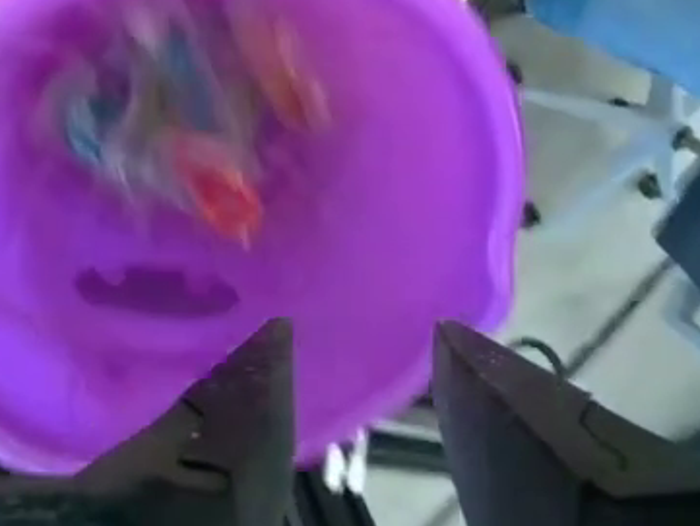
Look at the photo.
Input: For my depth test, please say which of pixel (369, 311) and pixel (493, 263) is the farther object.
Output: It would be pixel (369, 311).
Input: How far does pixel (588, 230) lie from the point of view of this shot?
Output: Its depth is about 1.70 m.
Input: Is pixel (567, 290) or is pixel (666, 435) the farther one from the camera?
Output: I'd go with pixel (666, 435).
Input: Let me know whether pixel (412, 18) is farther from the camera than 0.1 m. True or false?
Output: True.
Input: Tell me how far into the scene pixel (675, 385) sits, measured from the camera.
Output: Around 2.36 m.
